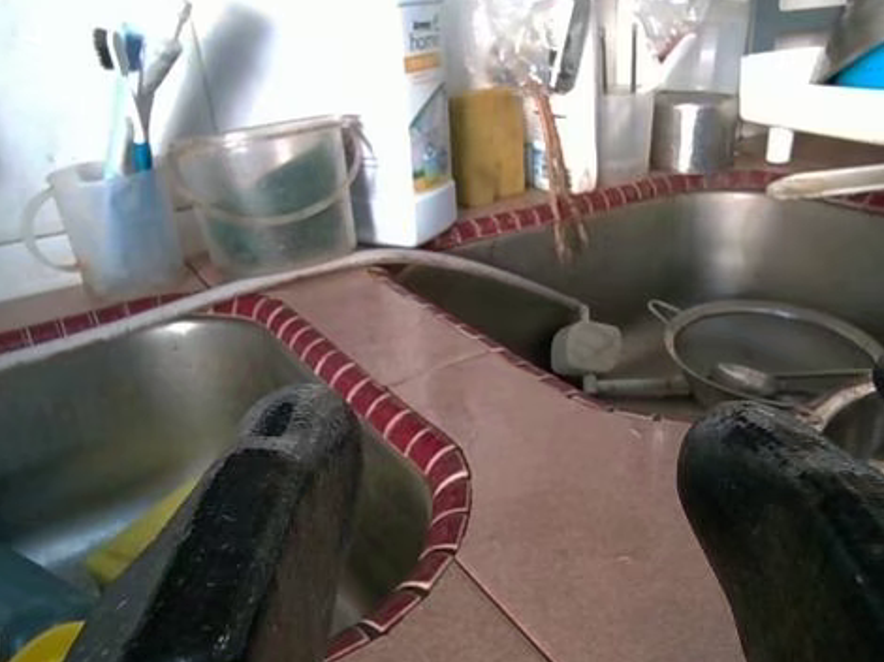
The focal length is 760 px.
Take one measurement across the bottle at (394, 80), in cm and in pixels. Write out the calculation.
Actual span ~ 7.1 cm
Opposite edges: (345, 83), (445, 78)
Span in pixels = sqrt((445 - 345)**2 + (83 - 78)**2) = 100 px
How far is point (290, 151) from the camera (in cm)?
46.9
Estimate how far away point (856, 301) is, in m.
0.65
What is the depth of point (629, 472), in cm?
29.2
